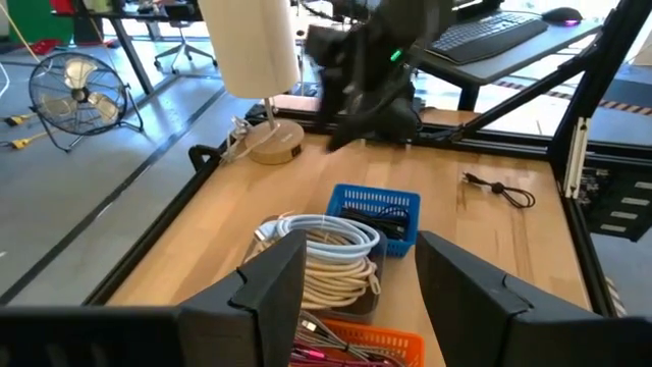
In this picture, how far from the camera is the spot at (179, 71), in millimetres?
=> Approximately 3366 millimetres.
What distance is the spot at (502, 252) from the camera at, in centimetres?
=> 54.8 centimetres from the camera.
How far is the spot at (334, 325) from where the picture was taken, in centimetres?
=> Around 41.8 centimetres.
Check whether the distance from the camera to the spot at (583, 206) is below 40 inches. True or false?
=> true
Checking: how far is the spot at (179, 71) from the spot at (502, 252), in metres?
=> About 3.595 metres apart.
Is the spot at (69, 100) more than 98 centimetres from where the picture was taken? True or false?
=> true
